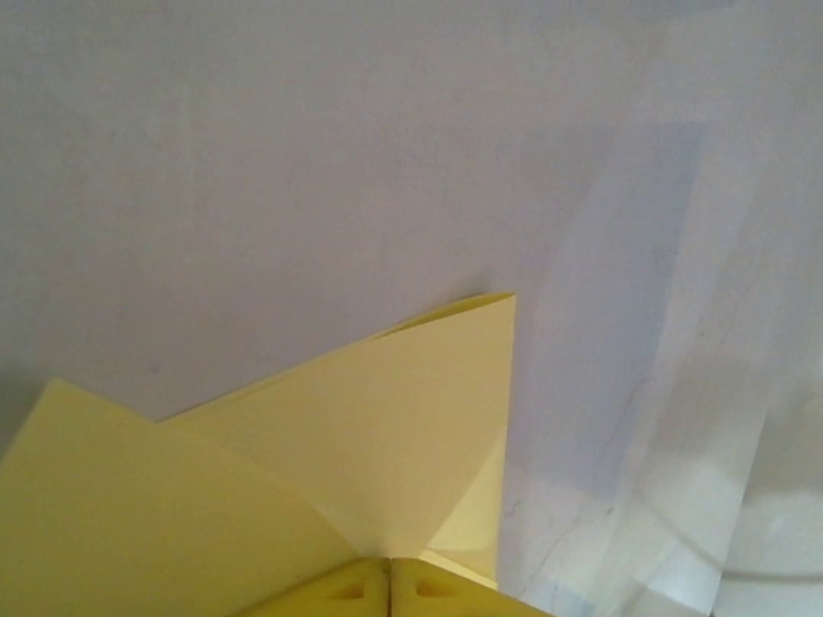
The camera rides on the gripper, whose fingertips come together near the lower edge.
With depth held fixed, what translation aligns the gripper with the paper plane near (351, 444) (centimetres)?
left 0.6, up 2.7
